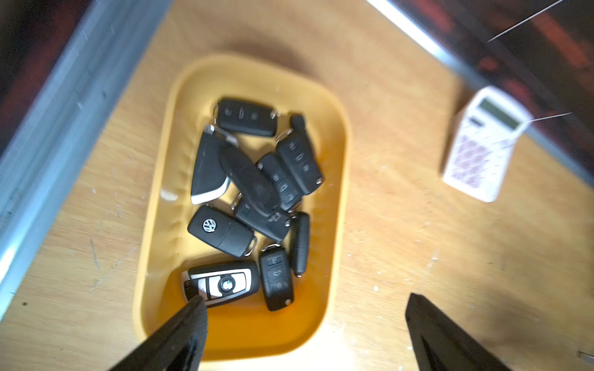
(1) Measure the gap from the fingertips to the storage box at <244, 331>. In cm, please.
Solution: 16.3 cm
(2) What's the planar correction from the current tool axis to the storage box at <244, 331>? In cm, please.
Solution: 6.2 cm left / 13.5 cm down
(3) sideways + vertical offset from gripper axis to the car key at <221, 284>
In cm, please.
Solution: 8.8 cm left / 9.9 cm down
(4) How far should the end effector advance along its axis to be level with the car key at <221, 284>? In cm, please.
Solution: 9.2 cm
